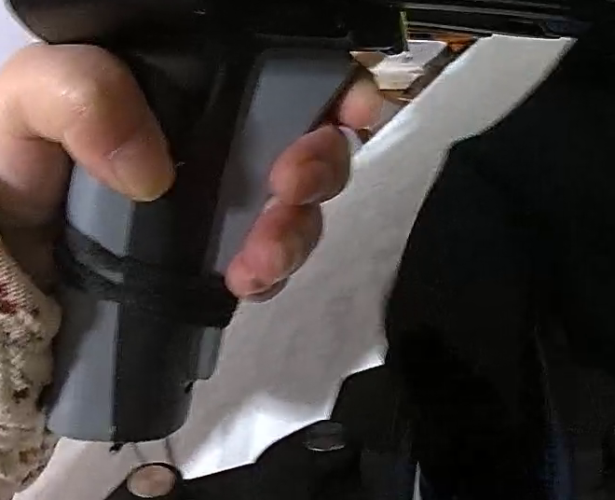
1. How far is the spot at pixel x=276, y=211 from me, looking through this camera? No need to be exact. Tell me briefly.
Around 13 cm.
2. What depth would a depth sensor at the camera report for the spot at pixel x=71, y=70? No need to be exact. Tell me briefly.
Approximately 10 cm.
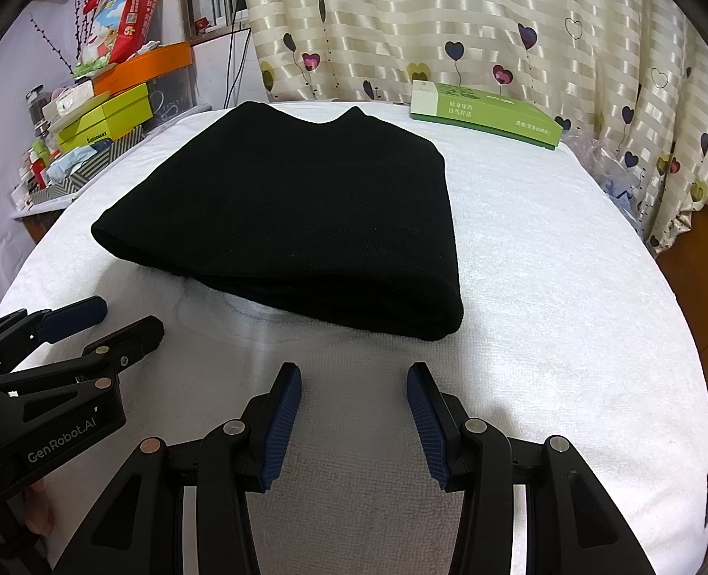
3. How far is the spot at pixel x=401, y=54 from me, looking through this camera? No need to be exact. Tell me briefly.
Around 48 cm.
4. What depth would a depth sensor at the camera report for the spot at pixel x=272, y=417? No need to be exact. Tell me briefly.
Approximately 8 cm.
